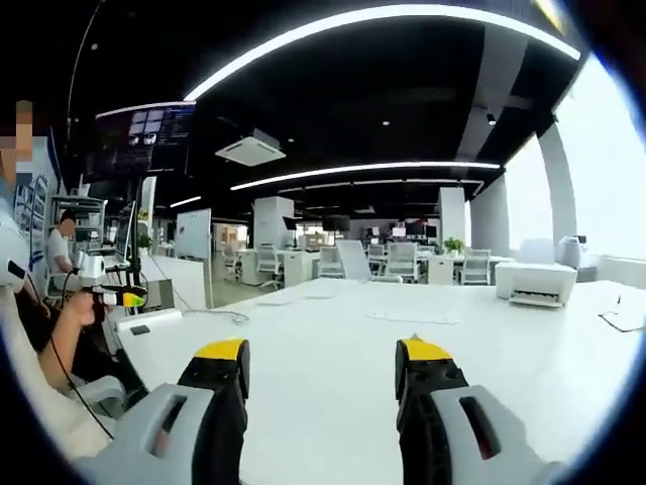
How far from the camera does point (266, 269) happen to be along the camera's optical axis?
4.117 metres

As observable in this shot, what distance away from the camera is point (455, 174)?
4253 millimetres

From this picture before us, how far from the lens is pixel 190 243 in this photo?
2.416 metres

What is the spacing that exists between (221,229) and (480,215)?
678.6 centimetres

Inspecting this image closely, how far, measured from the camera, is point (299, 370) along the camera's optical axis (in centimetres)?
33.9

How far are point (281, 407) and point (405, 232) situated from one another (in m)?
5.597

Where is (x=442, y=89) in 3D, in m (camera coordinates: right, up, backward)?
(1.429, 1.858, -1.708)

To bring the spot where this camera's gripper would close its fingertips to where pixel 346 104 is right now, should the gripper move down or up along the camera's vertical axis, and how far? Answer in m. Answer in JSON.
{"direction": "up", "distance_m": 1.915}

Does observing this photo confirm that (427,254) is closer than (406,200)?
Yes

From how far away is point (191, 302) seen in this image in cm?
182.8

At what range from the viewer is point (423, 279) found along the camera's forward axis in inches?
127.26

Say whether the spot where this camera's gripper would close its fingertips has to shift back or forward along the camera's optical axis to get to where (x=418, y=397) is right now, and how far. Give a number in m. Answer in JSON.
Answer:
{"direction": "back", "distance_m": 0.073}

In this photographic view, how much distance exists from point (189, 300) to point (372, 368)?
6.821 feet

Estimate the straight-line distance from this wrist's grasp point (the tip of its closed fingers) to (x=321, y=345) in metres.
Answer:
0.365

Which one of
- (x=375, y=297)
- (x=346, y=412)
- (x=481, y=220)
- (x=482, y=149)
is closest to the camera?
(x=346, y=412)

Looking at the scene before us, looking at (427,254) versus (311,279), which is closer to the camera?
(427,254)

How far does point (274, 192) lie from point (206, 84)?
3728 mm

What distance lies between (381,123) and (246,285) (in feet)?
13.164

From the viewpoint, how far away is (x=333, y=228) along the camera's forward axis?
15.312 ft

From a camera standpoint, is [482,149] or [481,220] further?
[481,220]

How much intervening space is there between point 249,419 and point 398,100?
9.938 feet

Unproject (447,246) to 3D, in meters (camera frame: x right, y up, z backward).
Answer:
(2.219, -0.008, -3.310)

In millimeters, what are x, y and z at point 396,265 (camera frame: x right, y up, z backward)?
(1122, -299, -3097)

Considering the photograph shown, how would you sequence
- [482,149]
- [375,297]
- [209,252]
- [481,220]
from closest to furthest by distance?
[375,297]
[209,252]
[482,149]
[481,220]

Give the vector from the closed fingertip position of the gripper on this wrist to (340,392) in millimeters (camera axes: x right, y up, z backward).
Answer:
(17, -175, -147)

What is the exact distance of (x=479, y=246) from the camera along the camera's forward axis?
14.971 feet

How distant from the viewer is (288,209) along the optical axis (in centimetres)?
528.5
